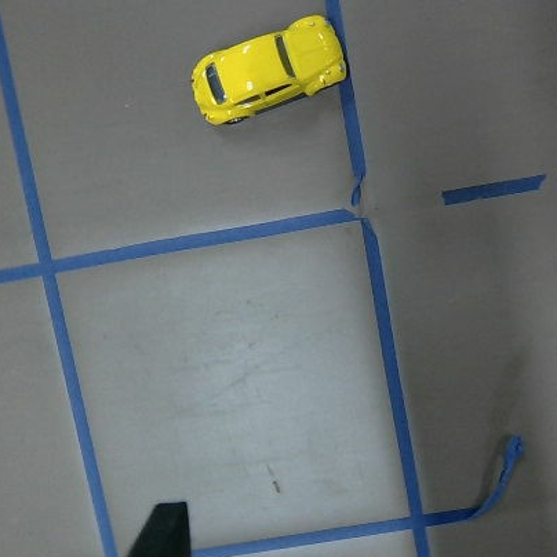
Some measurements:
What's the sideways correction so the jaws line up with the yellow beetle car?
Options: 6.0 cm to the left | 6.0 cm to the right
6.0 cm to the left
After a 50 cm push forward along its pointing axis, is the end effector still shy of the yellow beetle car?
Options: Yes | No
No
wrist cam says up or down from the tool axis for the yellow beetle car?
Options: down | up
up
